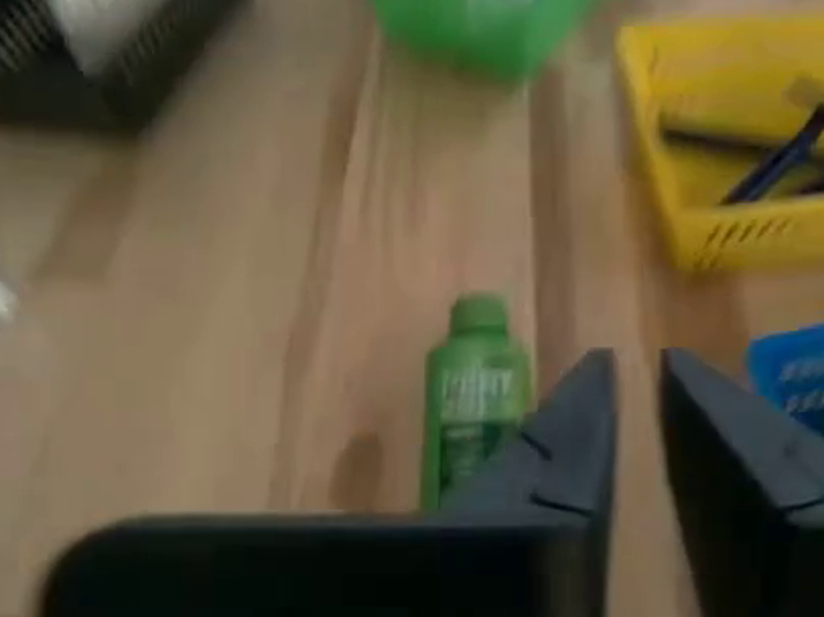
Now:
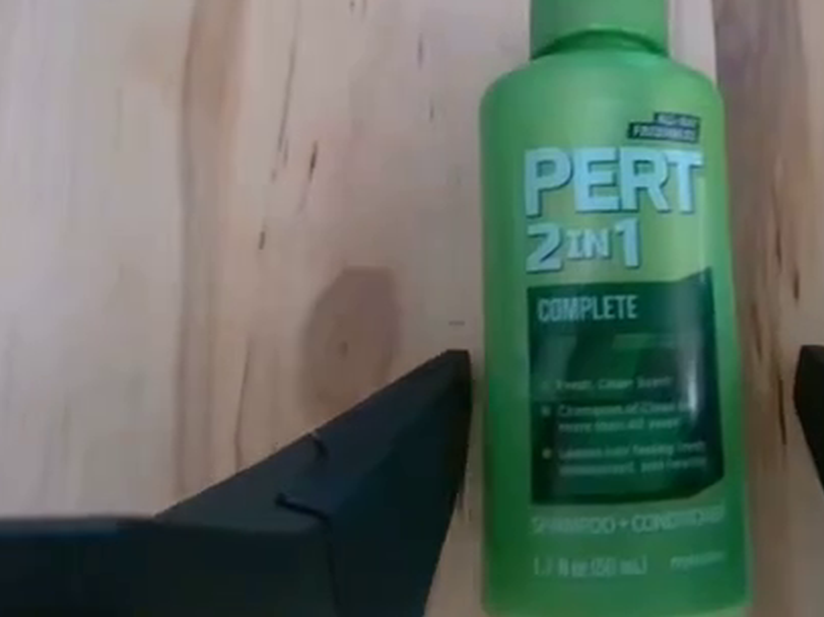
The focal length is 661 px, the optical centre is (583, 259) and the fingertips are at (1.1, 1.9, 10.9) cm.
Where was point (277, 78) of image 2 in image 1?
[332, 352]
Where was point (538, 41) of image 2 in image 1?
[453, 330]
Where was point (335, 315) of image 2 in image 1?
[351, 454]
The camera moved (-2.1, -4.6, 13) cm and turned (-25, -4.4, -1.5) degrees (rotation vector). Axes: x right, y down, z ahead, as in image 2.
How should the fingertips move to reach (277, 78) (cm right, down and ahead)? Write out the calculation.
In image 1: (332, 352)
Lens distortion: small
With the camera's turn undone = (332, 352) rotated by (25, 4.4, 1.5) degrees = (383, 52)
Shift in x = 383 - 277 = 106 px
Pixels from centre = 383 - 583 = -200 px
Depth = (focal length × move right - pixels from centre × move ahead) / shift = (661 × (-2.1) - (-200) × 13) / 106 = (-1388.1 - (-2600)) / 106 = 1211.9 / 106 = 11.4 cm
Right of the camera = (x - centre x) × depth / focal length = (277 - 583) × 11.4 / 661 = -5.3 cm
Down from the camera = (y - centre y) × depth / focal length = (78 - 259) × 11.4 / 661 = -3.1 cm
From the fingertips = (right, down, depth) - fingertips = (-5.3, -3.1, 11.4) - (1.1, 1.9, 10.9) = (-6.4, -5.0, 0.5) cm
Would the fingertips close on that exact spot? no
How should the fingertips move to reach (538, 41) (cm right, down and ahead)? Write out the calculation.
In image 1: (453, 330)
Lens distortion: small
With the camera's turn undone = (453, 330) rotated by (25, 4.4, 1.5) degrees = (503, 31)
Shift in x = 503 - 538 = -35 px
Pixels from centre = 503 - 583 = -80 px
Depth = (focal length × move right - pixels from centre × move ahead) / shift = (661 × (-2.1) - (-80) × 13) / (-35) = (-1388.1 - (-1040)) / (-35) = -348.1 / (-35) = 9.9 cm
Right of the camera = (x - centre x) × depth / focal length = (538 - 583) × 9.9 / 661 = -0.7 cm
Down from the camera = (y - centre y) × depth / focal length = (41 - 259) × 9.9 / 661 = -3.3 cm
From the fingertips = (right, down, depth) - fingertips = (-0.7, -3.3, 9.9) - (1.1, 1.9, 10.9) = (-1.8, -5.2, -1.0) cm
Would the fingertips close on that exact spot? no
